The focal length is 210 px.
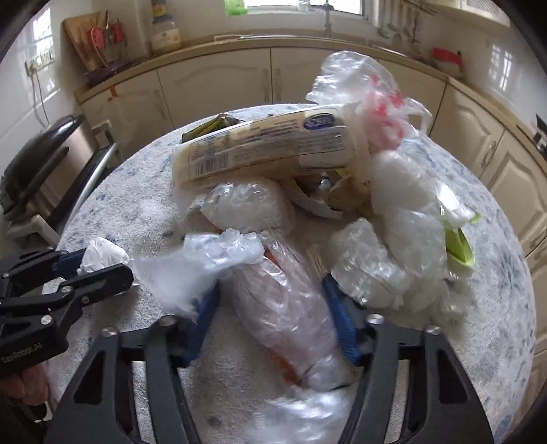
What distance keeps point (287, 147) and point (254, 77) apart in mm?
710

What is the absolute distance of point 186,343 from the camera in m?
0.07

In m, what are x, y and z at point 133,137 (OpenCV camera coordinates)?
(-0.620, -0.398, 0.763)

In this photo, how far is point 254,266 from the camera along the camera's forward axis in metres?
0.10

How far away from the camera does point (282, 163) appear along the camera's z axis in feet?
0.39

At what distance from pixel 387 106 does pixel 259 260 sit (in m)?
0.13

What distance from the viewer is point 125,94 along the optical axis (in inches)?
23.03

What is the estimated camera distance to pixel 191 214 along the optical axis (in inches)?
6.20

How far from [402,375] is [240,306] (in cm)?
10.4

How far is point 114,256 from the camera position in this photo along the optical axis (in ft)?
0.41

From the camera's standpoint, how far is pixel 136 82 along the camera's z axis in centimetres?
55.9

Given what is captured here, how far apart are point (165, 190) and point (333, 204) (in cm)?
14.5

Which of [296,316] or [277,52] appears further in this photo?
[277,52]

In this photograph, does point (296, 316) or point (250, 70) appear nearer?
point (296, 316)

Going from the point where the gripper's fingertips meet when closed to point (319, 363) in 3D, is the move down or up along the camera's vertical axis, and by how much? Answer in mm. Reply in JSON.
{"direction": "down", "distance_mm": 29}

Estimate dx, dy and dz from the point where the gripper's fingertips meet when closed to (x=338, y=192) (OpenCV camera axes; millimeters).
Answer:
(45, -57, 4)

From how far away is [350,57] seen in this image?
0.11m

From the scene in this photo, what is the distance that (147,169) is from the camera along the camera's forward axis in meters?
0.20

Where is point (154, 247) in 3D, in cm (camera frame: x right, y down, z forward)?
(-8.5, 1.7, 14.0)

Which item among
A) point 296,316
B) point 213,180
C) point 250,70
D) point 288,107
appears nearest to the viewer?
point 296,316

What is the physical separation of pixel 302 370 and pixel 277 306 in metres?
0.04

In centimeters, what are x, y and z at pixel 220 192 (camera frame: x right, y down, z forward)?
(-2.8, -1.8, 12.1)

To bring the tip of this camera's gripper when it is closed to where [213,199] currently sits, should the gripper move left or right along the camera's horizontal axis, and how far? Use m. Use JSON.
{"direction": "left", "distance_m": 0.034}

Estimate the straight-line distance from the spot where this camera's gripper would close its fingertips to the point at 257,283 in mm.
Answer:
37

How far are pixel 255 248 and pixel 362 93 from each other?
0.12 meters

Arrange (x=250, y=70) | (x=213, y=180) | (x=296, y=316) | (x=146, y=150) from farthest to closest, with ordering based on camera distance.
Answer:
1. (x=250, y=70)
2. (x=146, y=150)
3. (x=213, y=180)
4. (x=296, y=316)

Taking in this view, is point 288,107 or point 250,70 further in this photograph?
point 250,70
